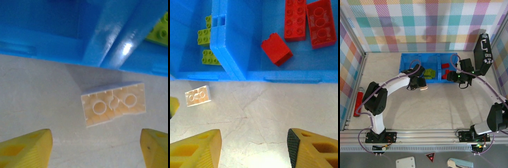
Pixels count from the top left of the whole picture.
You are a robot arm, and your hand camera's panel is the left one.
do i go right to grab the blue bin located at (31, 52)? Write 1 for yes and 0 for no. 0
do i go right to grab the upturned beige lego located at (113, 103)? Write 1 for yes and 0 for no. 1
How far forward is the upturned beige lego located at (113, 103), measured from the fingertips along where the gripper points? Something like 1.7 inches.
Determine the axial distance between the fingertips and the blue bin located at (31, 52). Estimated 0.4 inches.
